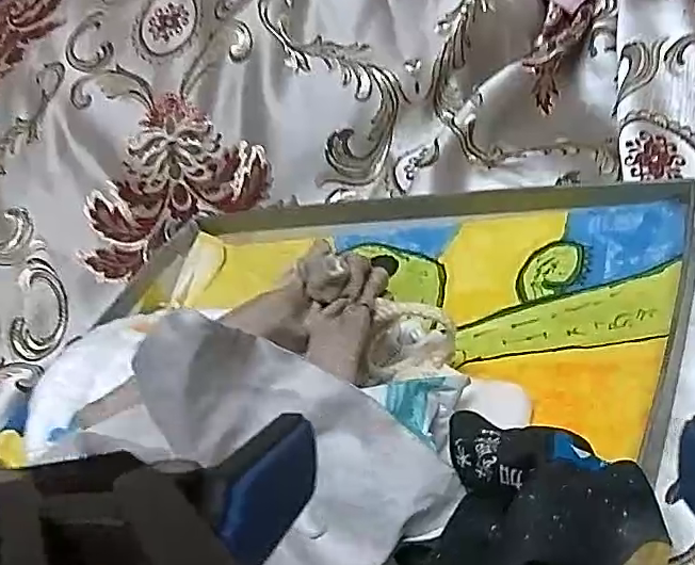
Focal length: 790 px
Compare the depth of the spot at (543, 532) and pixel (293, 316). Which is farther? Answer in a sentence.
Measured from the camera, the farther of the spot at (543, 532) and pixel (293, 316) is pixel (293, 316).
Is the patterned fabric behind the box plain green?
No, it's pale with red and grey motifs.
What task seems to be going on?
Someone seems to be handling or sorting soft cloth items in a shallow box.
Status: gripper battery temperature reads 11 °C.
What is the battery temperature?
11 °C
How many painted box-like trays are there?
There is one.
